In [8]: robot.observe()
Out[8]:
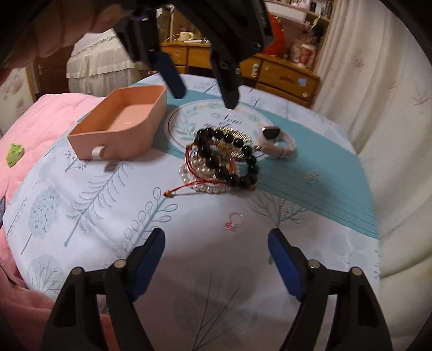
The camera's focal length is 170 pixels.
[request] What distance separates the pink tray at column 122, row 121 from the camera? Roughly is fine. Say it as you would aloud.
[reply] Twenty-six centimetres
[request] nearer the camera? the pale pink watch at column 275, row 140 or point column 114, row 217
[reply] Point column 114, row 217
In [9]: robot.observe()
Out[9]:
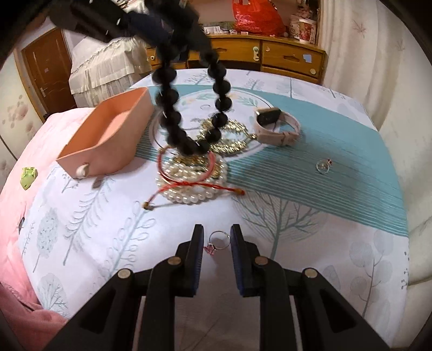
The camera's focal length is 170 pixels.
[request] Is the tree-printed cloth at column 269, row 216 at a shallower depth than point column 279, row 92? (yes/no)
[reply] Yes
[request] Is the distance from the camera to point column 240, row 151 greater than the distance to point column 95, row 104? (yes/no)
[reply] No
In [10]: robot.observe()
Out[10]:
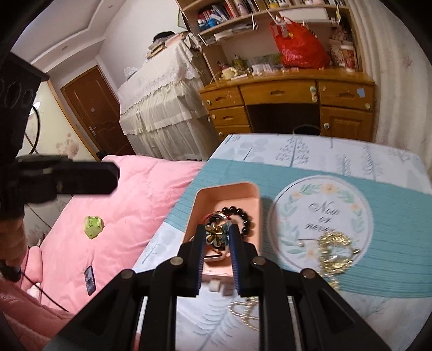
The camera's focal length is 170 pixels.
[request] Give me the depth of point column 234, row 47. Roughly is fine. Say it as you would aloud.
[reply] One hundred ten centimetres
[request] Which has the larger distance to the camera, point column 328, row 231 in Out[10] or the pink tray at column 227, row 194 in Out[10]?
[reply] The pink tray at column 227, row 194 in Out[10]
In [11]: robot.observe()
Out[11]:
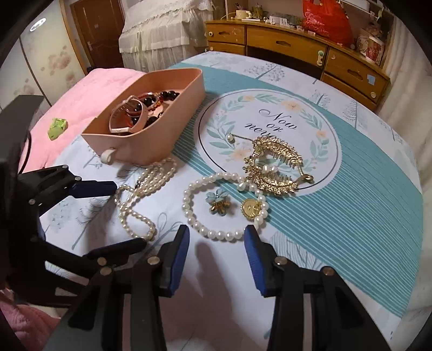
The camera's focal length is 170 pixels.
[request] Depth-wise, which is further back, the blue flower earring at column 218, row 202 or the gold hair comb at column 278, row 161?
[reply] The gold hair comb
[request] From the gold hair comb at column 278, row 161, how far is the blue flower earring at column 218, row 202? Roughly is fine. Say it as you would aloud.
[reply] Eight centimetres
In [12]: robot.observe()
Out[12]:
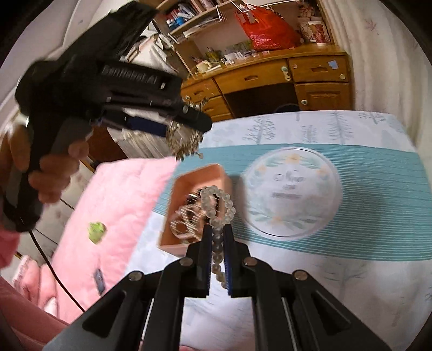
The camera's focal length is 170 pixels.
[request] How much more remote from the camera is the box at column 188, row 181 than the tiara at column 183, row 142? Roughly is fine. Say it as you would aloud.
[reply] Twenty-two centimetres
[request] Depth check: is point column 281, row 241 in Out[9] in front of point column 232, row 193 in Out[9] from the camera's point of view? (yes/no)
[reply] Yes
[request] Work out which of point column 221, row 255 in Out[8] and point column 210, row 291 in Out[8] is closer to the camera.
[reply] Point column 210, row 291 in Out[8]
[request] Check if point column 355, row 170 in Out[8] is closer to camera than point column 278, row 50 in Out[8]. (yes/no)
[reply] Yes
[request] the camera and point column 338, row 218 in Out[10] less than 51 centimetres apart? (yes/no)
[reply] Yes
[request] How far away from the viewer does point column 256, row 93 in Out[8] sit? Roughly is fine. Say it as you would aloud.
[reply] Forty-one centimetres
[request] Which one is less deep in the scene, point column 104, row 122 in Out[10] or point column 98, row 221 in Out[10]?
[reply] Point column 98, row 221 in Out[10]
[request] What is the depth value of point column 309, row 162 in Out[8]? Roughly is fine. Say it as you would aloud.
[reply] Twenty-five centimetres
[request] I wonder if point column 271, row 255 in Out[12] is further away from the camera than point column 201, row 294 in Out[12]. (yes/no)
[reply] Yes
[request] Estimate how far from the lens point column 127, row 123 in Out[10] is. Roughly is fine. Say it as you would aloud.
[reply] One hundred eighty-seven centimetres
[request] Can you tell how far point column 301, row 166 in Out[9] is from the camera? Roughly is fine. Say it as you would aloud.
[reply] Seventeen centimetres
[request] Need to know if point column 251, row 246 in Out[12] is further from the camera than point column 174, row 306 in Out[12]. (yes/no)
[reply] Yes
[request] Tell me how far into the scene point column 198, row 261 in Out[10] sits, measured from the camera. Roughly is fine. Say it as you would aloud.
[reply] Eight centimetres
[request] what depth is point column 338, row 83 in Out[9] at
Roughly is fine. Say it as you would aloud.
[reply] Forty centimetres
